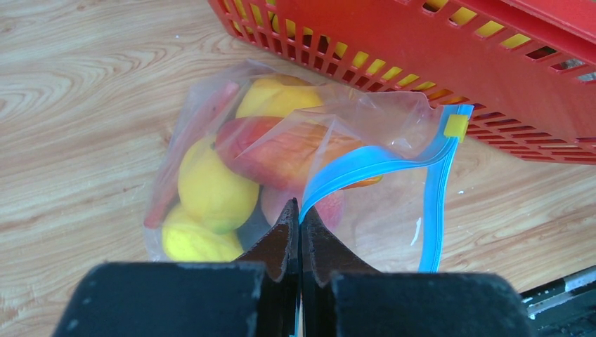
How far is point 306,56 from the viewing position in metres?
0.299

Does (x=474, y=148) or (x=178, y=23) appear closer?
(x=178, y=23)

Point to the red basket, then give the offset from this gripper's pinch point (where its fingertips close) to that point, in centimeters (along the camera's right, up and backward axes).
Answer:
(449, 64), offset (9.7, 8.8, -4.9)

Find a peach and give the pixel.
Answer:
(329, 210)

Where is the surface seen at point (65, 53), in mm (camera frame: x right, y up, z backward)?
(-250, 124, -315)

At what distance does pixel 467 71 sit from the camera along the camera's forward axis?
0.199 metres

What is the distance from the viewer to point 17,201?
1.004 ft

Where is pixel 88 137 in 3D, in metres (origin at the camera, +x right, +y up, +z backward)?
(-0.226, 0.036, -0.315)

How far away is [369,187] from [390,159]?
0.671 feet

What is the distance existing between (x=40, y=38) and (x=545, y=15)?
424mm

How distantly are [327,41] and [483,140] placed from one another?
0.214 m

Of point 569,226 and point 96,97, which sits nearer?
point 96,97

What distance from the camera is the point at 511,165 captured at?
0.363 meters

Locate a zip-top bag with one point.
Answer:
[384, 203]

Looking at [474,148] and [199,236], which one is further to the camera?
[474,148]

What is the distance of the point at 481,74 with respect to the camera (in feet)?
0.638

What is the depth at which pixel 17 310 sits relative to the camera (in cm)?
30.3

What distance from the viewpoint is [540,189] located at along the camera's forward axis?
1.200 feet

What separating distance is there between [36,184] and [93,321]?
37.6 centimetres

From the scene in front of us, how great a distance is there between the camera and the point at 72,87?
1.032 feet

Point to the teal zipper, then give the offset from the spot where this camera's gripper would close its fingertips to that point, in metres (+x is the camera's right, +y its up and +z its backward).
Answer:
(366, 163), offset (0.030, 0.021, 0.009)
